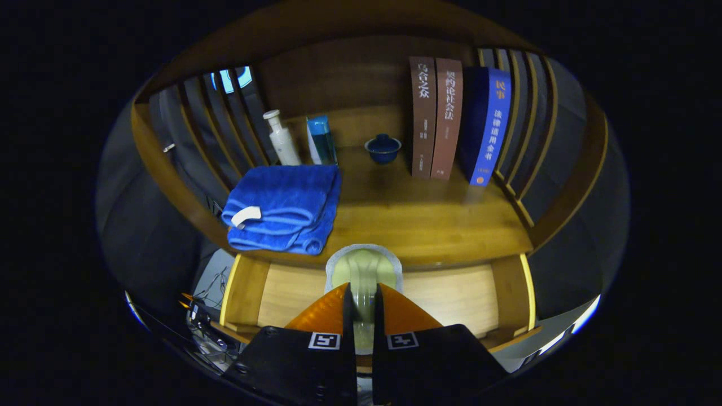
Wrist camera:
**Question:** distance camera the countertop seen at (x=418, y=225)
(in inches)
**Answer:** 10.6 inches.

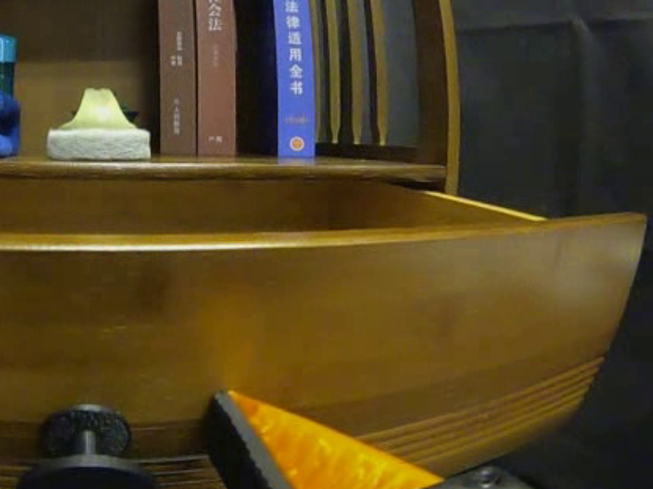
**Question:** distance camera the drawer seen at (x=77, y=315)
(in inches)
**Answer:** 4.8 inches.

